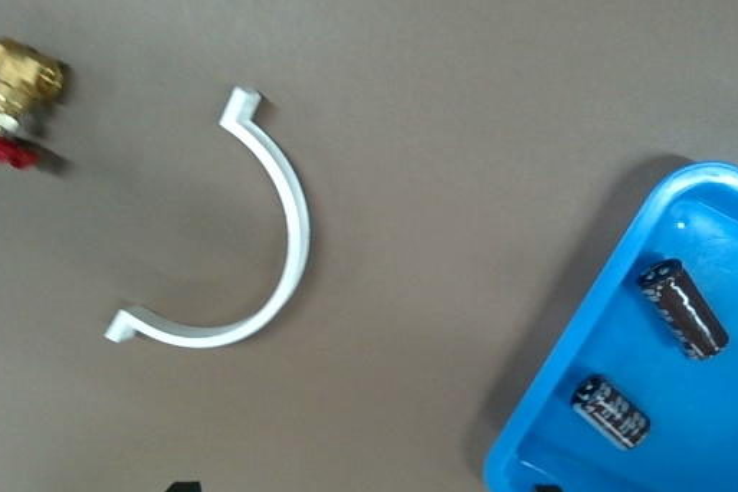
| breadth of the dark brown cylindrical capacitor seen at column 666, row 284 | 2.5 centimeters |
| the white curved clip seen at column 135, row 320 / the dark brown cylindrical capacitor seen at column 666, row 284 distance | 34.8 centimeters |
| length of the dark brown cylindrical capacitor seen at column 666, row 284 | 6.7 centimeters |
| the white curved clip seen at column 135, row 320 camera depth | 38.5 centimeters |
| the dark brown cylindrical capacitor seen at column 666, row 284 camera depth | 33.5 centimeters |
